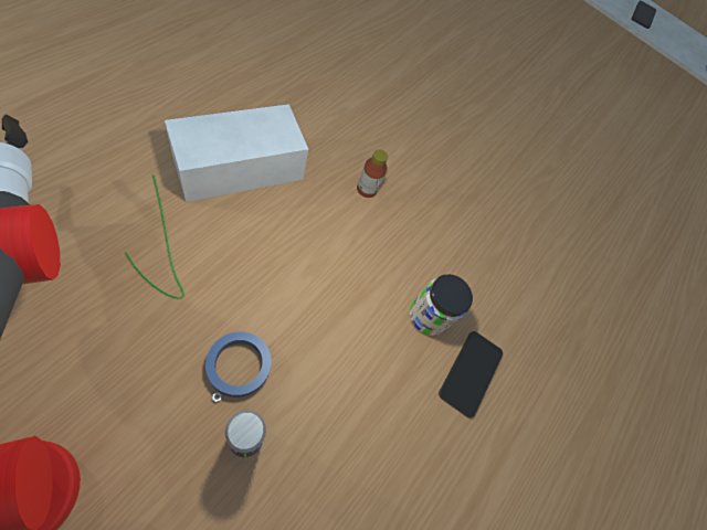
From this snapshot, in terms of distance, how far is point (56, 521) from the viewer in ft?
1.870

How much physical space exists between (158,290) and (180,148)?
0.848ft

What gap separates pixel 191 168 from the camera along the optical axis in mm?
772

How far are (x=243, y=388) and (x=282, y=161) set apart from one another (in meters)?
0.430

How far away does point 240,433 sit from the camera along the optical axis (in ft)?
1.869

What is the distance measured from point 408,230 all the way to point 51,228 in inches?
24.91

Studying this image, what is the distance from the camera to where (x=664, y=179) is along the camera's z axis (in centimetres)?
119.5

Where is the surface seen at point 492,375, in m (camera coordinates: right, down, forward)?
(0.261, 0.209, 0.819)

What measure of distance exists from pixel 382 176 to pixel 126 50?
658 millimetres

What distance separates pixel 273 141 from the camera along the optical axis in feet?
2.745

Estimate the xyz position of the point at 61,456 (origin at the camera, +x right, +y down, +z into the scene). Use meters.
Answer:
(-0.403, 0.264, 0.599)

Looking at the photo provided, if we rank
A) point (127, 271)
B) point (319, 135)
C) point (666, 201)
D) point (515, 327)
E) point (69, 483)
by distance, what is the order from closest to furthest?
1. point (69, 483)
2. point (127, 271)
3. point (515, 327)
4. point (319, 135)
5. point (666, 201)

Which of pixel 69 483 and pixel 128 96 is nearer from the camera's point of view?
pixel 69 483

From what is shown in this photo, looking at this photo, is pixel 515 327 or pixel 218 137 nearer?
pixel 218 137

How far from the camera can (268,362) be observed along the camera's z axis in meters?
0.726

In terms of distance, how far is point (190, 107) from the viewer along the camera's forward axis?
0.954m

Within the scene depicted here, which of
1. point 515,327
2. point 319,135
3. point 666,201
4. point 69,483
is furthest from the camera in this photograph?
point 666,201

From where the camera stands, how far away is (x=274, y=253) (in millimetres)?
843

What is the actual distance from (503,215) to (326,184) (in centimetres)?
41.7

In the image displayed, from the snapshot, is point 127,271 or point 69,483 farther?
point 127,271

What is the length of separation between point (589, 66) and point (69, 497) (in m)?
1.648

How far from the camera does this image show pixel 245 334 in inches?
29.08

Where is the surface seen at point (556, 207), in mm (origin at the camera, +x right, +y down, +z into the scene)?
(494, -141, 1060)
